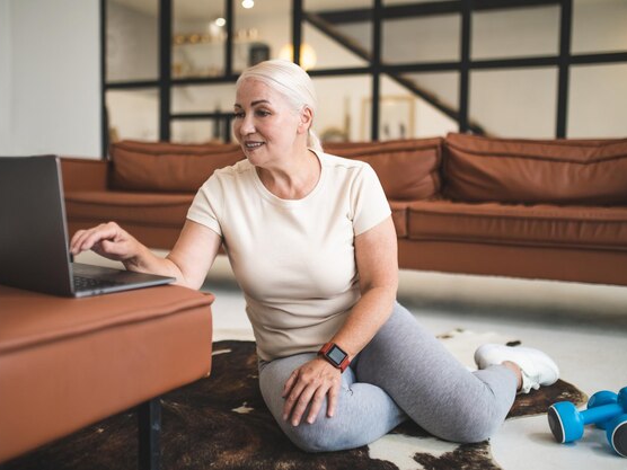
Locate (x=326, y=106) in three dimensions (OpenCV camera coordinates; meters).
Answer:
(0.12, -1.17, 5.72)

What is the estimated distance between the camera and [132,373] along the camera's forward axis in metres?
0.96

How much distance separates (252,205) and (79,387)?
0.63m

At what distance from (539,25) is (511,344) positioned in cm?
352

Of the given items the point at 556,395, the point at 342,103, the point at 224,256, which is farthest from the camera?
the point at 342,103

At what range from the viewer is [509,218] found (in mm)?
2659

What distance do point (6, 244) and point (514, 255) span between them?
84.6 inches

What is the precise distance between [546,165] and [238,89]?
85.3 inches

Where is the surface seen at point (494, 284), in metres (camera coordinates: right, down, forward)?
(1.09, 0.30, 3.81)

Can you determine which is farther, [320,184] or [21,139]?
[21,139]

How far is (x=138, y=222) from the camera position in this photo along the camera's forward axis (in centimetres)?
340

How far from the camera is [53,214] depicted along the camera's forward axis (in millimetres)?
901

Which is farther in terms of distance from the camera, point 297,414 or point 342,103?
point 342,103

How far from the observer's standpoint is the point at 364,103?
5601mm

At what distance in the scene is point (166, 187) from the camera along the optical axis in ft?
13.0

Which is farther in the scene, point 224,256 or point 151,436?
point 224,256

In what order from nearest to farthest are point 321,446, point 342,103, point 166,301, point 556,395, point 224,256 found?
point 166,301
point 321,446
point 556,395
point 224,256
point 342,103

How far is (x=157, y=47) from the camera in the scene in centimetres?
629

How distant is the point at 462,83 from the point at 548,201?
241cm

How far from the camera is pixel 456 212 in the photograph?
9.00 feet

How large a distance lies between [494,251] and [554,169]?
0.65 m

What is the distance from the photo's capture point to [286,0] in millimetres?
5816

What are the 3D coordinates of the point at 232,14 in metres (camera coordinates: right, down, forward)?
(-0.78, -2.14, 6.07)
